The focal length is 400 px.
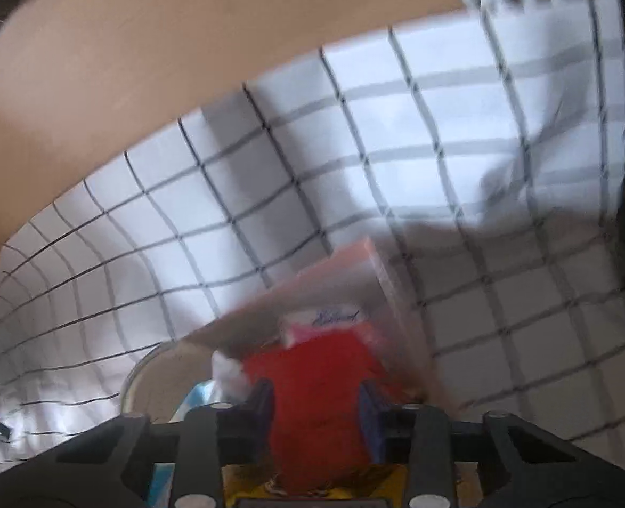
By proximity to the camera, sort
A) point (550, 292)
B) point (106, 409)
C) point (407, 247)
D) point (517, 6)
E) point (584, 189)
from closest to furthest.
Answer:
1. point (517, 6)
2. point (584, 189)
3. point (550, 292)
4. point (407, 247)
5. point (106, 409)

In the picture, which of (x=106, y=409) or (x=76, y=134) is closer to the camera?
(x=76, y=134)

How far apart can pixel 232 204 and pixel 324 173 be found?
5.8cm

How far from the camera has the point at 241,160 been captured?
0.712ft

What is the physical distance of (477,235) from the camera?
0.224 metres

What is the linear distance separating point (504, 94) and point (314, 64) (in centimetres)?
9.8

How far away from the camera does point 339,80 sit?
196 mm

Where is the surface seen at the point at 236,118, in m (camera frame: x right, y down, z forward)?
(-0.042, -0.076, 0.209)

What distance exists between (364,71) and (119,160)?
153mm

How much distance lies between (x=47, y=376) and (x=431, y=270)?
404 mm

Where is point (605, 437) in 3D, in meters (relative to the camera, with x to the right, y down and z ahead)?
(0.152, 0.090, 0.146)

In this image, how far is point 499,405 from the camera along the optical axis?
18.9 cm

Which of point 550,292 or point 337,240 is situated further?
point 337,240

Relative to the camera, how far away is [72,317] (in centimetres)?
30.4

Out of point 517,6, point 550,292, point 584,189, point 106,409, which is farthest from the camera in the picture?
point 106,409

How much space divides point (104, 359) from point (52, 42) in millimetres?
250

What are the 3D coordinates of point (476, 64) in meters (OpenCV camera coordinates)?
(0.068, -0.082, 0.145)

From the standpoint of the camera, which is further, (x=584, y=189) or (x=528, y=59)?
(x=584, y=189)

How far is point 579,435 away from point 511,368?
5.7 centimetres

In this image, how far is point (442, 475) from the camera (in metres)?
0.061

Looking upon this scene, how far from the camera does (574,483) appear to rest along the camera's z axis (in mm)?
50

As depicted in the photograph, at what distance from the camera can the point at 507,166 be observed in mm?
179

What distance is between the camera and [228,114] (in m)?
0.205
